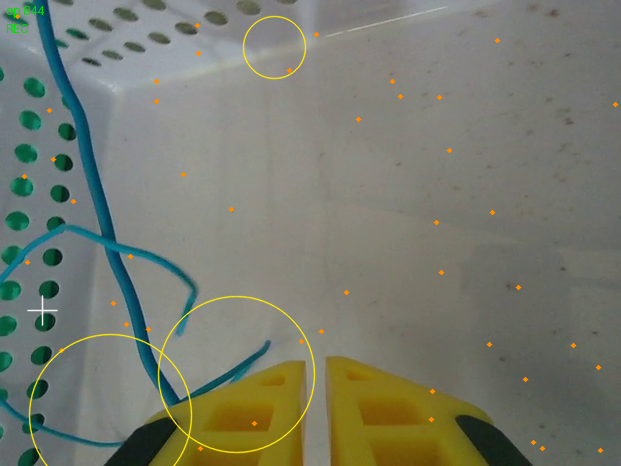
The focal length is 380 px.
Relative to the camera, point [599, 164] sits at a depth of 9.5 centimetres.
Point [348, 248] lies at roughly 12.6 centimetres from the camera.
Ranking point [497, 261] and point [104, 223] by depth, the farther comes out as point [104, 223].
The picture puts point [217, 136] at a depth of 15.7 centimetres.
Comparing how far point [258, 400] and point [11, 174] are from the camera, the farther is point [11, 174].
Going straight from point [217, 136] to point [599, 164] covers 13.0 centimetres.
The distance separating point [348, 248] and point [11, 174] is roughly 14.5 centimetres.
